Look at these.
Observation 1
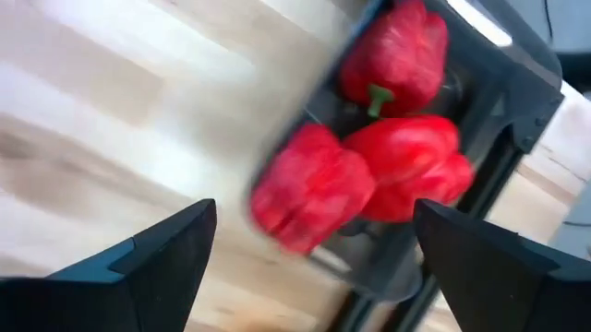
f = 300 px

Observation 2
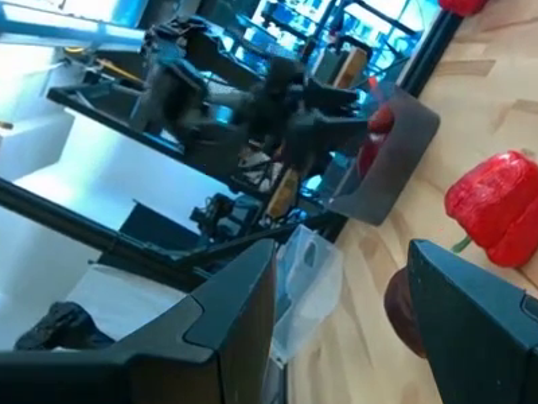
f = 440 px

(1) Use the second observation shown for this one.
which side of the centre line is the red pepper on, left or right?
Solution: right
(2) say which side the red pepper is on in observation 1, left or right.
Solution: right
